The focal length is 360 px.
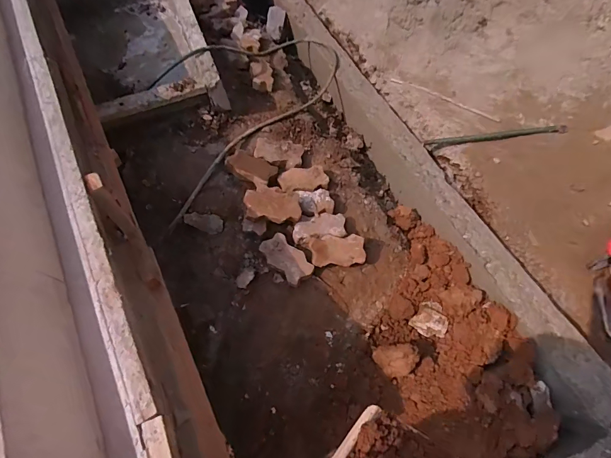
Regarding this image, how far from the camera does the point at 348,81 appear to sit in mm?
2014

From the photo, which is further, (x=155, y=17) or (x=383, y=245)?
(x=155, y=17)

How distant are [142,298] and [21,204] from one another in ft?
1.591

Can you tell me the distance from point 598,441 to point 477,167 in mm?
1094

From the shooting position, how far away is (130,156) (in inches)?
60.66

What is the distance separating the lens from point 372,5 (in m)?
2.114

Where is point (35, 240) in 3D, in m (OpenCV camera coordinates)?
(-0.873, 0.036, 1.158)

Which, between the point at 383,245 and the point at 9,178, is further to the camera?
the point at 383,245

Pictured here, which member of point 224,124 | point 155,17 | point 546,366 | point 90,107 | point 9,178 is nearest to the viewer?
point 9,178

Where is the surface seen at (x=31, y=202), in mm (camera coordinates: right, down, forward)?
(-871, -83, 1139)

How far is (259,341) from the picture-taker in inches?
51.44

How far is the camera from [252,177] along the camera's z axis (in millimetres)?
1514

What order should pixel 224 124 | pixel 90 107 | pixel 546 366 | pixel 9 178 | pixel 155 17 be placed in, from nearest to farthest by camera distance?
pixel 9 178 < pixel 546 366 < pixel 90 107 < pixel 224 124 < pixel 155 17

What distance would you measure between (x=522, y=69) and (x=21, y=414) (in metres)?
2.354

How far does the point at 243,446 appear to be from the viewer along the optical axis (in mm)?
1159

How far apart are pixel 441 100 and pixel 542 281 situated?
963 mm

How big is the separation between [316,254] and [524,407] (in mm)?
901

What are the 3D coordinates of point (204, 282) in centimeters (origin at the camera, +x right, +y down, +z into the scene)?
(-38.6, 20.6, 136.6)

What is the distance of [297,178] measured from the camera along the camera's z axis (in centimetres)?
154.4

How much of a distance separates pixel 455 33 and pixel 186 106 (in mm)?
1465

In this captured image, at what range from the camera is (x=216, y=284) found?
53.85 inches

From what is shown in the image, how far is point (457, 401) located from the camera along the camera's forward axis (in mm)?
1194
